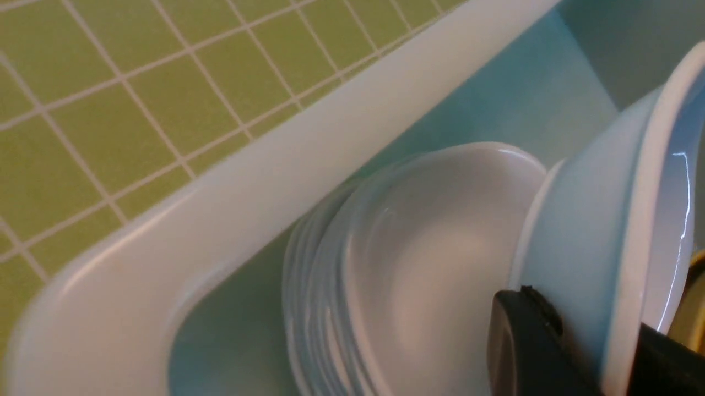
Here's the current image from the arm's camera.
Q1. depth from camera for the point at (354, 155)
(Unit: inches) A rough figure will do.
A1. 6 in

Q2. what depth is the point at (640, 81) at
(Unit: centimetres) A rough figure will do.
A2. 45 cm

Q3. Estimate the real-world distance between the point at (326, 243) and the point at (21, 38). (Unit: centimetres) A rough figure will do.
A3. 17 cm

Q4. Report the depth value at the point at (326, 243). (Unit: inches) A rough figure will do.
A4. 8 in

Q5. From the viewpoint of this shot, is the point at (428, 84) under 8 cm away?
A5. no

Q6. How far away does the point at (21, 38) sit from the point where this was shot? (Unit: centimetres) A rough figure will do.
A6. 23 cm

